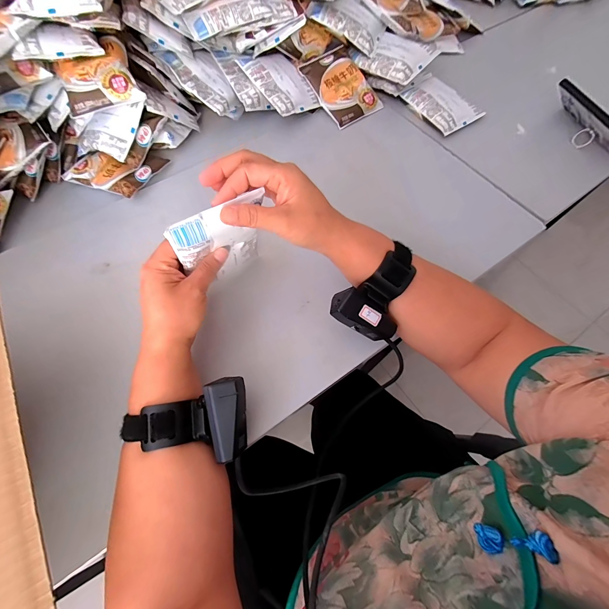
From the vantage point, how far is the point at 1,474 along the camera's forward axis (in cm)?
20.3

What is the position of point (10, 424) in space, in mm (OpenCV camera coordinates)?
(-215, 87, 217)

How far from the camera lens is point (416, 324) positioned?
315 mm

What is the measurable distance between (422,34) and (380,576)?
0.826 m

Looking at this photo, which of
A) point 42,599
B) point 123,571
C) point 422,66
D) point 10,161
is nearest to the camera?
point 42,599

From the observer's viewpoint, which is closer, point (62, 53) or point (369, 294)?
point (369, 294)

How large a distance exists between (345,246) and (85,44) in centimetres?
43.4

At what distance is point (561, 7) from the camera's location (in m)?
0.759

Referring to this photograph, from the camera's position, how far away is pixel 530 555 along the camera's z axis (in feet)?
0.613

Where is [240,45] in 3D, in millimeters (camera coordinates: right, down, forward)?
(-106, -431, 494)

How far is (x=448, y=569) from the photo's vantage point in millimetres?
212

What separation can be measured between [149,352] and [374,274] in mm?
225

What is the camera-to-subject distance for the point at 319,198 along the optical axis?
0.919ft

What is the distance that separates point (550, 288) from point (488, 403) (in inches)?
51.86

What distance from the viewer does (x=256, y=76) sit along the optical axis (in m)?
0.490

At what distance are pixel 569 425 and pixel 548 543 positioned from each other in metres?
0.079

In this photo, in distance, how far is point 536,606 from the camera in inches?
6.44

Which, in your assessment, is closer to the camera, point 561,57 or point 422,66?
point 422,66

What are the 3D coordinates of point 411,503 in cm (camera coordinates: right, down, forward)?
(9.8, 18.2, 27.1)

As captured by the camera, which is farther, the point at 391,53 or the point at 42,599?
the point at 391,53

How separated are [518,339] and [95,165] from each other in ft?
1.977

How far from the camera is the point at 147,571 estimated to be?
0.213 m

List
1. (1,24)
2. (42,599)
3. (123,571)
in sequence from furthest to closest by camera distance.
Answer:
(1,24), (123,571), (42,599)
